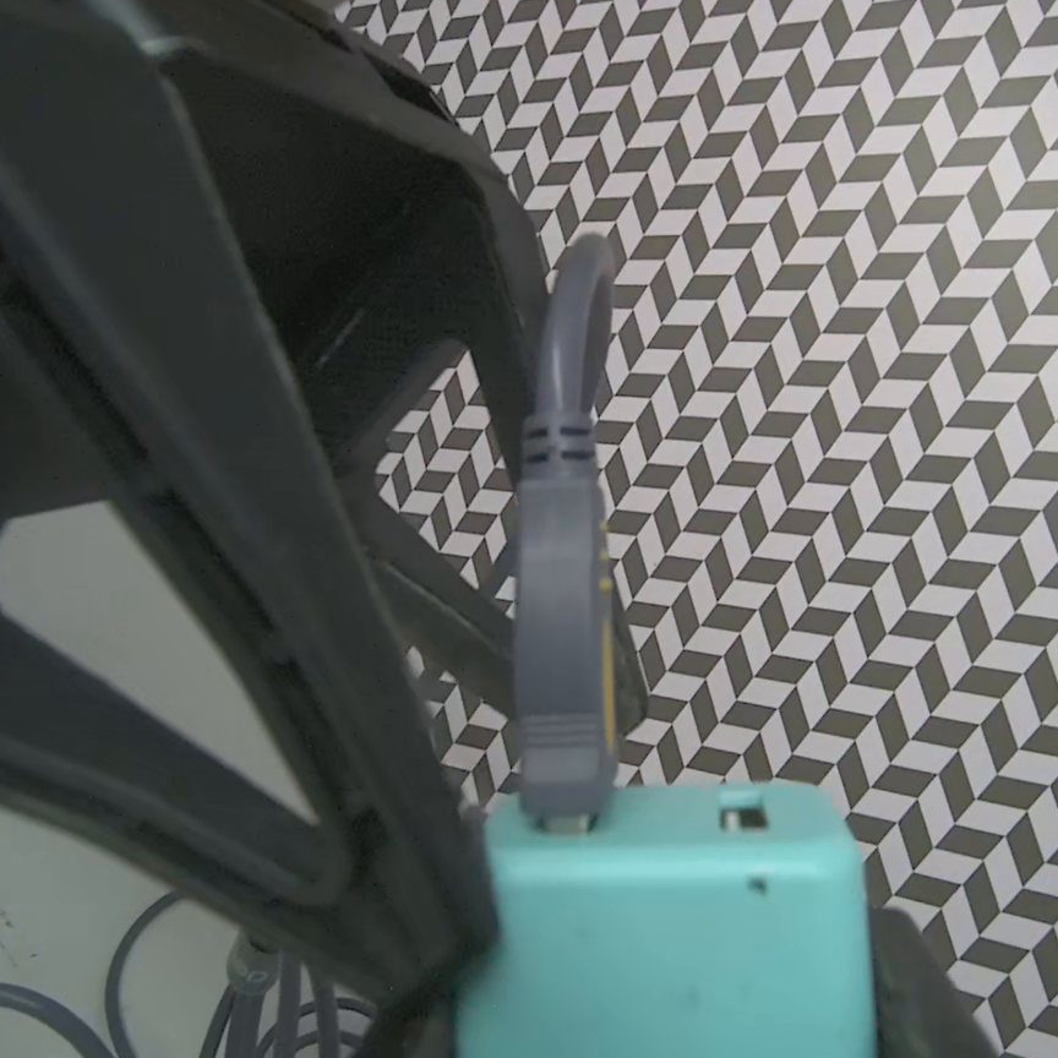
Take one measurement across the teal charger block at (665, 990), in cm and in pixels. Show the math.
True size ≈ 3.8 cm
Edge pixels: (463, 990), (872, 990)
Size in the image = 872 - 463 = 409 px
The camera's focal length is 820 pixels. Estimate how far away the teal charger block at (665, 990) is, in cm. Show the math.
Distance = focal length × true size / size in the image = 820 × 3.8 / 409 = 7.6 cm
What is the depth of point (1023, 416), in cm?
48.5
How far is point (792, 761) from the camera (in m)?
0.519
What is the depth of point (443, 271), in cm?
12.4
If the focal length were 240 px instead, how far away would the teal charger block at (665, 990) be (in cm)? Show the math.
Distance = focal length × true size / size in the image = 240 × 3.8 / 409 = 2.2 cm
